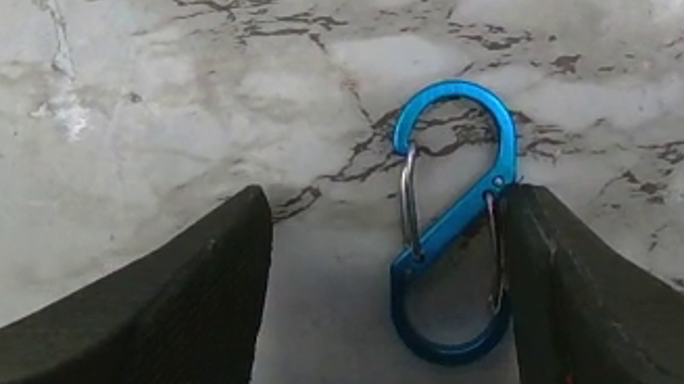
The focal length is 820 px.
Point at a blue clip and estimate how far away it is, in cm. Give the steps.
Position in the image: (424, 249)
Opposite edges: (449, 364), (457, 82)
Size in the image = √((457 - 449)² + (364 - 82)²) = 282 px
True size ≈ 5.2 cm
Distance = focal length × true size / size in the image = 820 × 5.2 / 282 = 15.1 cm
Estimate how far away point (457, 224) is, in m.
0.15
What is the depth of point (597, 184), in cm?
15.3
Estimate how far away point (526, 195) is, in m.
0.14
